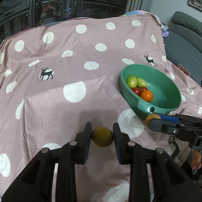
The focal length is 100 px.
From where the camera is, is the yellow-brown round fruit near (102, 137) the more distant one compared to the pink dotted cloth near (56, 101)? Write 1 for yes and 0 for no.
0
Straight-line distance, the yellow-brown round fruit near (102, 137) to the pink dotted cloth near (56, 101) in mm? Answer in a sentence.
It comes to 203 mm.
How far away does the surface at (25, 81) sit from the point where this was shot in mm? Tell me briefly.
299 mm from the camera.
